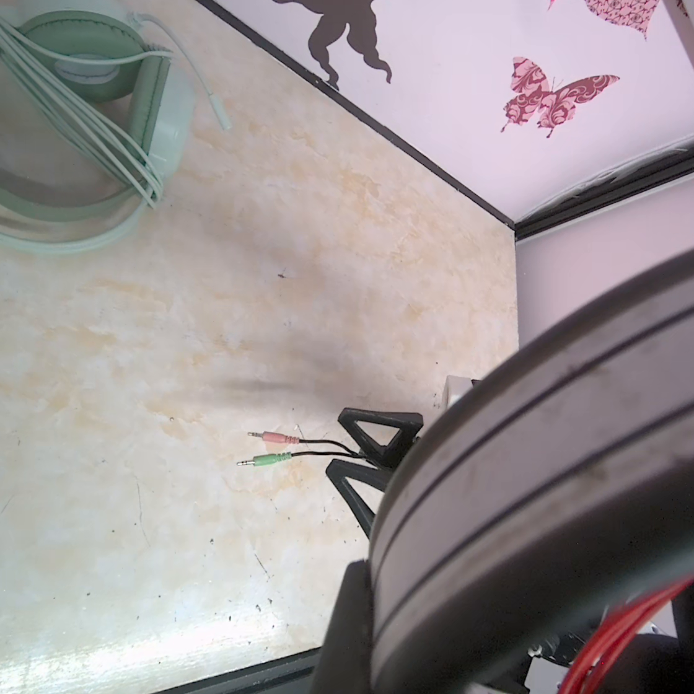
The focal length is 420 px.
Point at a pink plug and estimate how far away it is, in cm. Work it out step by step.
Location: (271, 437)
Edges: (248, 434), (298, 441)
Apparent size = √((298 - 248)² + (441 - 434)²) = 50 px
True size ≈ 6.0 cm
Depth = focal length × true size / apparent size = 420 × 6.0 / 50 = 50.4 cm
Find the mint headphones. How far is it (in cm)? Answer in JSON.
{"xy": [72, 50], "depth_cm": 33.9}
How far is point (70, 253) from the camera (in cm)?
37.9
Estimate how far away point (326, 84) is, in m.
0.658
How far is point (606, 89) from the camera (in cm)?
67.7
